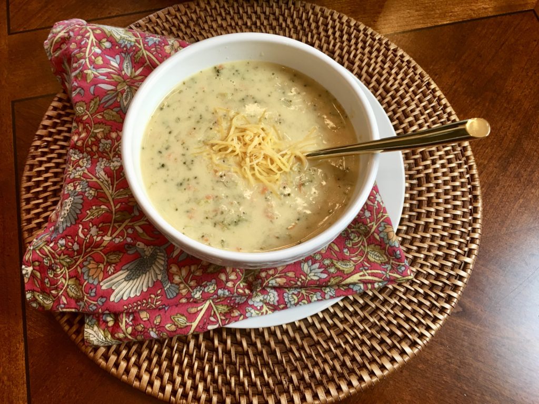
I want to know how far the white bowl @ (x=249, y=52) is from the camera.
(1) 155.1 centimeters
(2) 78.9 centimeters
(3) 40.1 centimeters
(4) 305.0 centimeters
(3) 40.1 centimeters
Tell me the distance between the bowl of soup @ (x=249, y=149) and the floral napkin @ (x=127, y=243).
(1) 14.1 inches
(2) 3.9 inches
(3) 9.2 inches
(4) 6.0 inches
(2) 3.9 inches
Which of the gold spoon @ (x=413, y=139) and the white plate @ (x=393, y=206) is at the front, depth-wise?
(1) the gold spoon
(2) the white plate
(1) the gold spoon
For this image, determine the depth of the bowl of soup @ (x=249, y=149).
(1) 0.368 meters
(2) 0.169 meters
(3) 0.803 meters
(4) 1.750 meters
(1) 0.368 meters
